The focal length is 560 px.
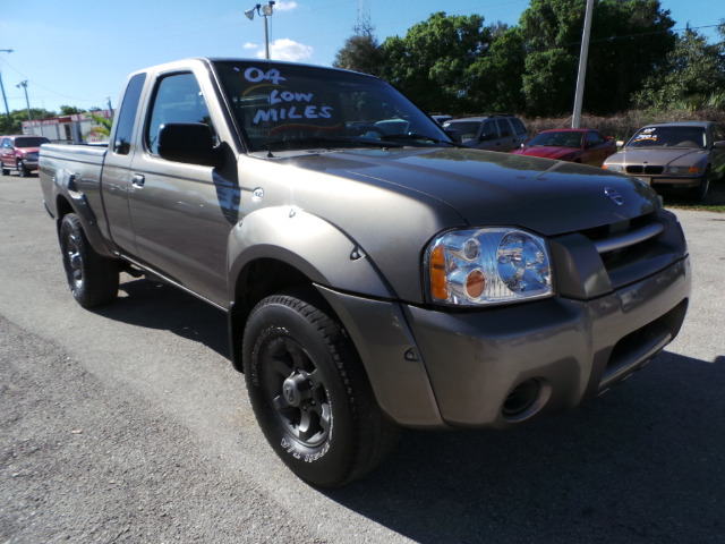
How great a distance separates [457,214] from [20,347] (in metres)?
3.55

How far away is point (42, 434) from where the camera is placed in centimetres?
284

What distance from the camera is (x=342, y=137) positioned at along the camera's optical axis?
3061mm

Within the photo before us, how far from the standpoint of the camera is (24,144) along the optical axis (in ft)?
79.2

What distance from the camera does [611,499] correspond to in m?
2.26

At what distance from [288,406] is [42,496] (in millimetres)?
1081

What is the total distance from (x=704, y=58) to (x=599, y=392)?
32.3m

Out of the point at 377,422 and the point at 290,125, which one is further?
the point at 290,125

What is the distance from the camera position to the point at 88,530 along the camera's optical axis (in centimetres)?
215

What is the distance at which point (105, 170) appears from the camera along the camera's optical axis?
3.88m

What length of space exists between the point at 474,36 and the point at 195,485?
45666mm

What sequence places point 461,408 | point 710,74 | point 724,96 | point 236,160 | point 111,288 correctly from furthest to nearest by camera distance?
1. point 710,74
2. point 724,96
3. point 111,288
4. point 236,160
5. point 461,408

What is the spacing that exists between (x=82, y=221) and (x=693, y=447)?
14.0 ft

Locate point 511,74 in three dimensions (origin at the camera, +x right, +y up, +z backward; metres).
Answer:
(10.39, 13.79, -39.28)

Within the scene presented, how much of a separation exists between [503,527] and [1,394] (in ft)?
9.44

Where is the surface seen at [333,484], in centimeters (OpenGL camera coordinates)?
(-12, -85, -226)

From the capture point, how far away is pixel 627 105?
36.1 meters

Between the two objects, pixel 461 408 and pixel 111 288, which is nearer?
pixel 461 408

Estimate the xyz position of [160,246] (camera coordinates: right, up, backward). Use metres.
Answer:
(-1.20, 0.15, -3.34)

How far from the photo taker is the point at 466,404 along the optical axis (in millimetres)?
1813

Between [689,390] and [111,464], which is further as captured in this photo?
[689,390]

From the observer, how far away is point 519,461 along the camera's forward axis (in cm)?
253

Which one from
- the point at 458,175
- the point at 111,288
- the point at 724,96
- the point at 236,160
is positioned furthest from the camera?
the point at 724,96
